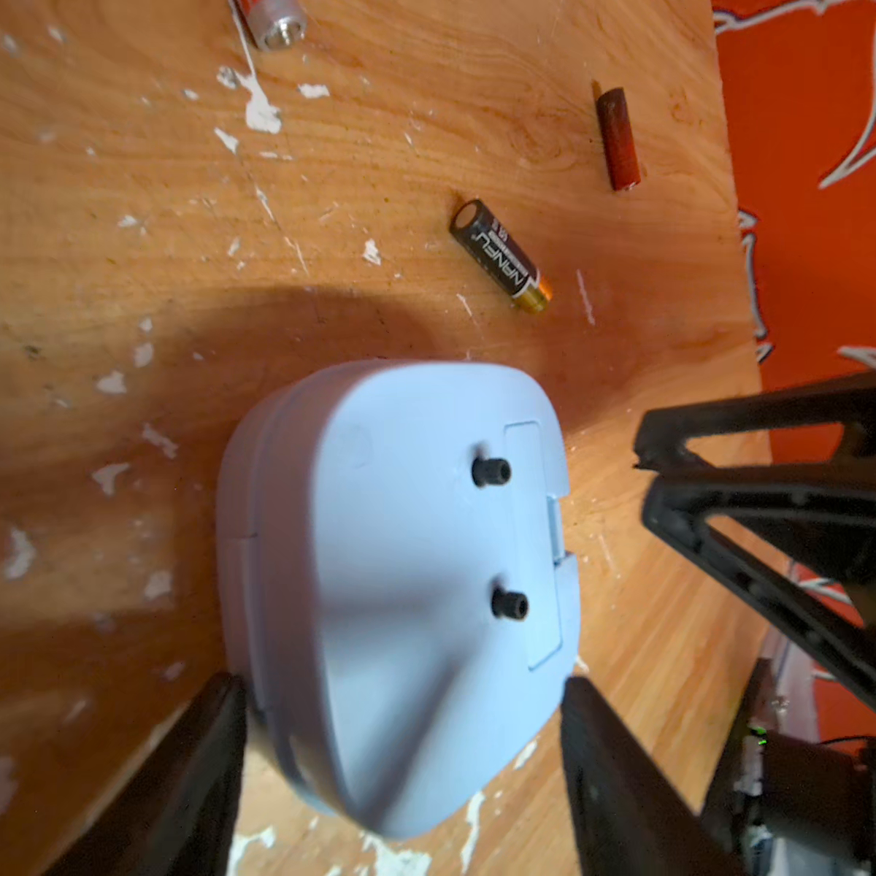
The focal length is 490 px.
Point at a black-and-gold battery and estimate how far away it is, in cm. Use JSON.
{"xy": [477, 229], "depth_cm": 16.8}
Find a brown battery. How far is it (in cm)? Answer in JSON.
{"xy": [623, 168], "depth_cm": 27.3}
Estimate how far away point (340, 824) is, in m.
0.124
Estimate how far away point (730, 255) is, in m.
0.466
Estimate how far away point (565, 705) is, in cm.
9.3
